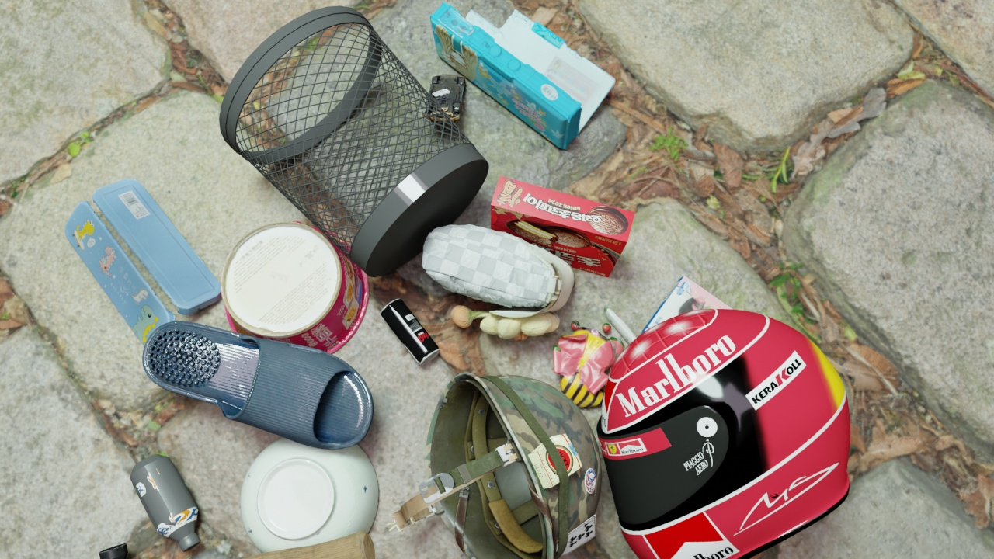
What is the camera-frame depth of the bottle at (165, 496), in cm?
79.0
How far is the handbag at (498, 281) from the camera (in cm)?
82.8
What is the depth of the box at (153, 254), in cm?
86.9
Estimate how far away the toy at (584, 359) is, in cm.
83.6
